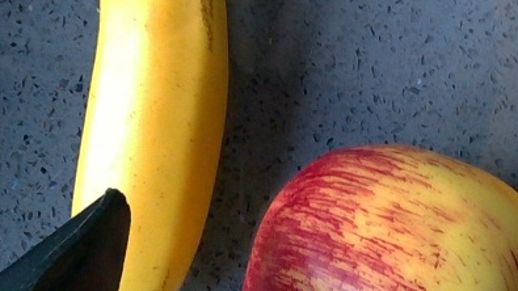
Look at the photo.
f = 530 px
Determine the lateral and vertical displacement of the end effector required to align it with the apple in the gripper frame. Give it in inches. right 0.4 inches; down 0.2 inches
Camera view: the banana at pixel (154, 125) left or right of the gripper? left
